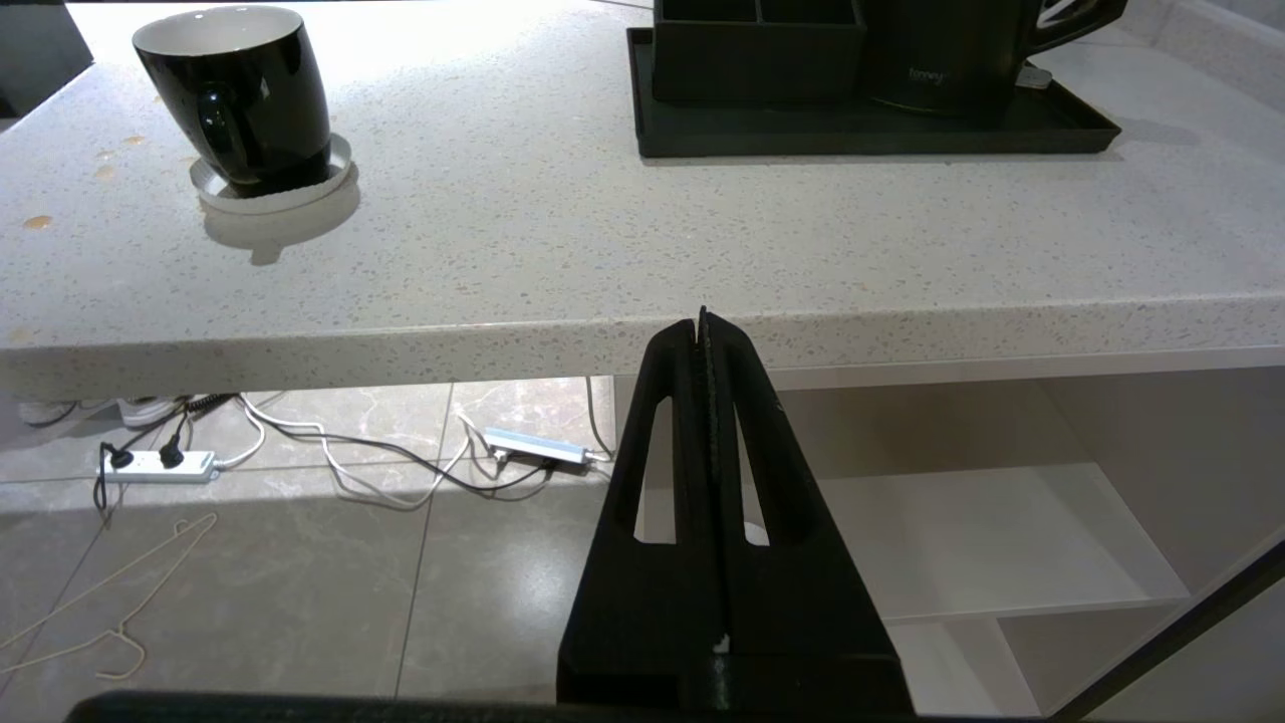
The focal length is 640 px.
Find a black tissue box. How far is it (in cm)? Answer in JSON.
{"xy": [747, 51], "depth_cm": 48.7}
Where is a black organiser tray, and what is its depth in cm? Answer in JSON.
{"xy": [1050, 124], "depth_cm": 48.8}
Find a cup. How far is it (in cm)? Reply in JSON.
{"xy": [225, 56], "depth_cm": 33.8}
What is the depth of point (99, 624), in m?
1.050
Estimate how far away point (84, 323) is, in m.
0.323
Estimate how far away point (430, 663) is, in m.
1.008
